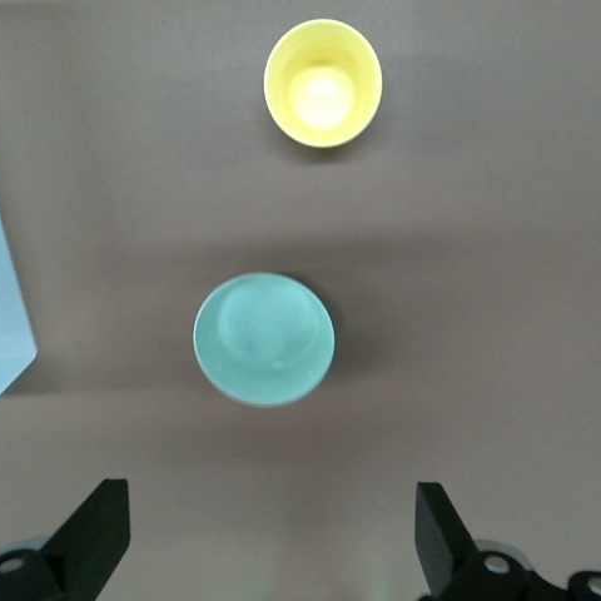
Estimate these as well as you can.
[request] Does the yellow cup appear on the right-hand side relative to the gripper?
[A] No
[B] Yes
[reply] B
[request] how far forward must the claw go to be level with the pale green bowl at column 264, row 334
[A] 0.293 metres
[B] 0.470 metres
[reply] A
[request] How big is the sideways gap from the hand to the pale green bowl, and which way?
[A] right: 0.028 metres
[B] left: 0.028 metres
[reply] B
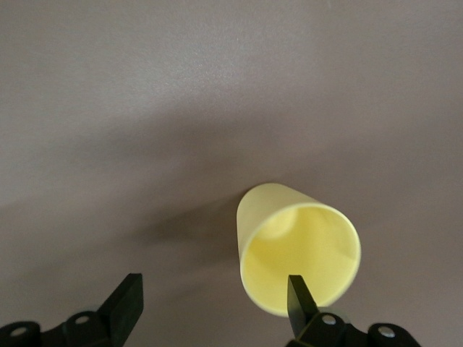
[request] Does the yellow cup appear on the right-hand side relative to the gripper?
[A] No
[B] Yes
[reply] B
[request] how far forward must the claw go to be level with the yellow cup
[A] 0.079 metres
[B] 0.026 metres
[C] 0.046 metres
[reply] A
